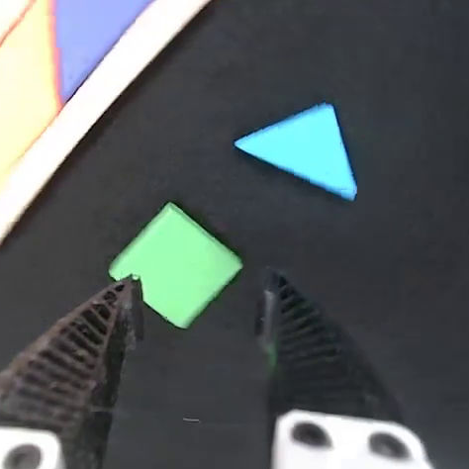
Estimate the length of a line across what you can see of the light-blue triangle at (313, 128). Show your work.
Actual size ≈ 2.6 cm
Opposite edges: (292, 174), (325, 103)
Size in the image = sqrt((325 - 292)^2 + (174 - 103)^2) = 78 px
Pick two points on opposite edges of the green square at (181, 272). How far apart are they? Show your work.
Actual size ≈ 3.8 cm
Opposite edges: (137, 235), (213, 298)
Size in the image = sqrt((213 - 137)^2 + (298 - 235)^2) = 99 px
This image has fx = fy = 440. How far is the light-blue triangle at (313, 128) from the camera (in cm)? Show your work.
Distance from the camera = focal length * actual size / size in the image = 440 * 2.6 / 78 = 14.7 cm
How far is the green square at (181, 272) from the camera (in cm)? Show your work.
Distance from the camera = focal length * actual size / size in the image = 440 * 3.8 / 99 = 16.9 cm
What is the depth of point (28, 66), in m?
0.146
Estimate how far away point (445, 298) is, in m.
0.188
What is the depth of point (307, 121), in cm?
15.3
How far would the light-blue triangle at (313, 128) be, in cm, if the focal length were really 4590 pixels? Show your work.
Distance from the camera = focal length * actual size / size in the image = 4590 * 2.6 / 78 = 153.0 cm
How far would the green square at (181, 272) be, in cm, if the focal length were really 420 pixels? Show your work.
Distance from the camera = focal length * actual size / size in the image = 420 * 3.8 / 99 = 16.1 cm
